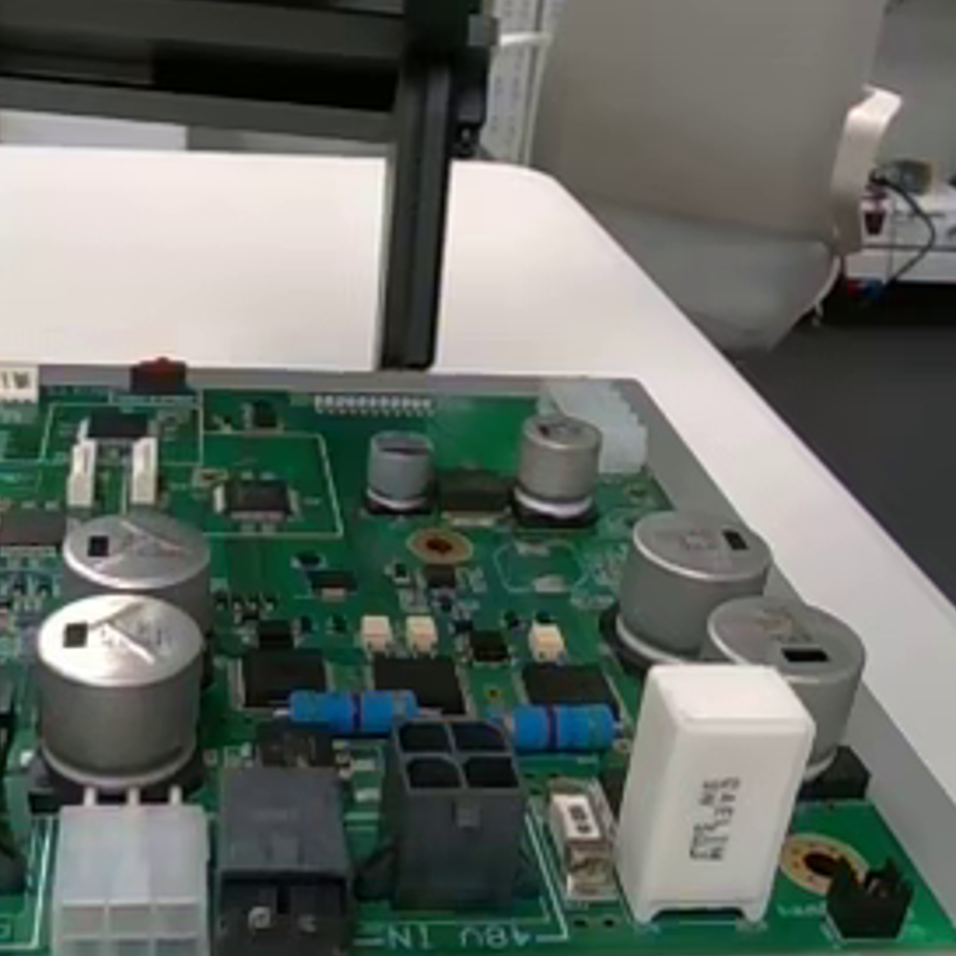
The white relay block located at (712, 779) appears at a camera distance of 0.13m.
